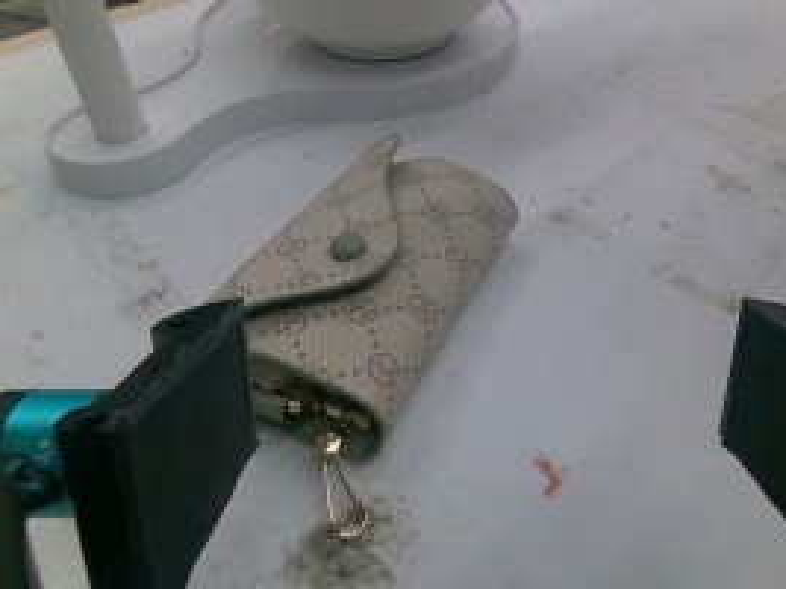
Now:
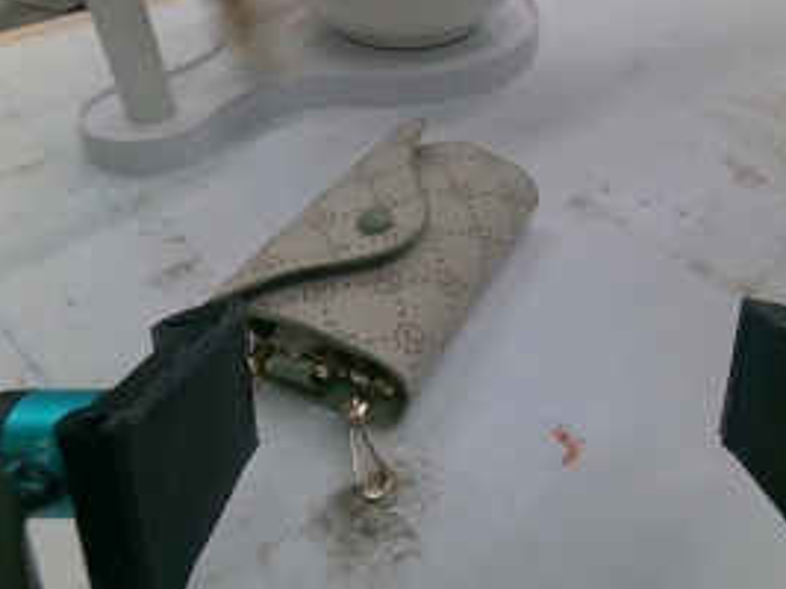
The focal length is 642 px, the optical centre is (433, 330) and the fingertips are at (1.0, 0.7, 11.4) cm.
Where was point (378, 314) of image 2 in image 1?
[351, 346]
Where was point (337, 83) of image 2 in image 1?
[312, 98]
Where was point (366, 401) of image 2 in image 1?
[341, 436]
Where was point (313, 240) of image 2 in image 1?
[283, 268]
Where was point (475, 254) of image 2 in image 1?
[452, 278]
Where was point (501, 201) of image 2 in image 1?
[479, 221]
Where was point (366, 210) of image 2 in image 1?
[338, 236]
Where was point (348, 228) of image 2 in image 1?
[319, 255]
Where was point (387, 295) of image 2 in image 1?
[360, 325]
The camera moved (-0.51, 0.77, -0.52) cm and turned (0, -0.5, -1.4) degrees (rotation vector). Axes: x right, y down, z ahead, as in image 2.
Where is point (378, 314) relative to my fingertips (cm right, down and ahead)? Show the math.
Match in image 1: (351, 346)
Lens distortion: small
With the camera's turn undone = (351, 346) rotated by (0, 0.5, 1.4) degrees = (356, 344)
Shift in y = 344 - 314 = 30 px
Pixels from centre = 344 - 330 = 14 px
Depth = (focal length · move down - pixels from centre · move ahead) / shift = (642 · 0.77 - 14 · (-0.52)) / 30 = (494.34 - (-7.28)) / 30 = 501.62 / 30 = 16.7 cm
Right of the camera = (x - centre x) · depth / focal length = (378 - 433) · 16.7 / 642 = -1.4 cm
Down from the camera = (y - centre y) · depth / focal length = (314 - 330) · 16.7 / 642 = -0.4 cm
Offset = (right, down, depth) - fingertips = (-1.4, -0.4, 16.7) - (1.0, 0.7, 11.4) = (-2.4, -1.1, 5.3) cm
Between the fingers? no
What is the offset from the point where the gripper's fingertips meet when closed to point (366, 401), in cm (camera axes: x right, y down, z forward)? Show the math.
Match in image 1: (341, 436)
Lens distortion: small
With the camera's turn undone = (341, 436) rotated by (0, 0.5, 1.4) degrees = (344, 434)
Shift in y = 434 - 401 = 33 px
Pixels from centre = 434 - 330 = 104 px
Depth = (focal length · move down - pixels from centre · move ahead) / shift = (642 · 0.77 - 104 · (-0.52)) / 33 = (494.34 - (-54.08)) / 33 = 548.42 / 33 = 16.6 cm
Right of the camera = (x - centre x) · depth / focal length = (366 - 433) · 16.6 / 642 = -1.7 cm
Down from the camera = (y - centre y) · depth / focal length = (401 - 330) · 16.6 / 642 = 1.8 cm
Offset = (right, down, depth) - fingertips = (-1.7, 1.8, 16.6) - (1.0, 0.7, 11.4) = (-2.7, 1.1, 5.2) cm
Between the fingers? no
